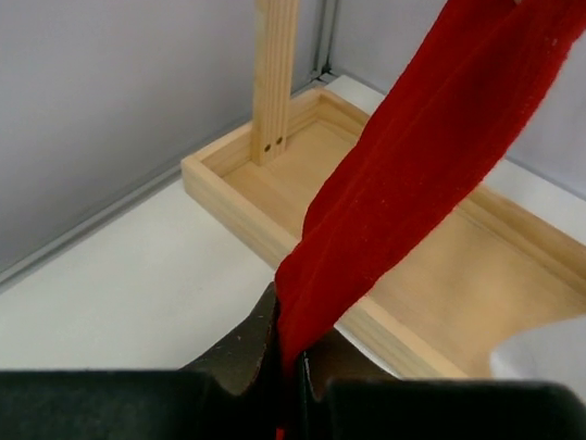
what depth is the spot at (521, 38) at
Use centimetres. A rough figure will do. 7 cm.
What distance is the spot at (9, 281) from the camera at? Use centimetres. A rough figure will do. 44 cm.
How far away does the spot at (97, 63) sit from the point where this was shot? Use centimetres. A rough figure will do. 45 cm.
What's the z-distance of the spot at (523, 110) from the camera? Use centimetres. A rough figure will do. 7 cm.
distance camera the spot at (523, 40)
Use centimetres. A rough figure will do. 7 cm.
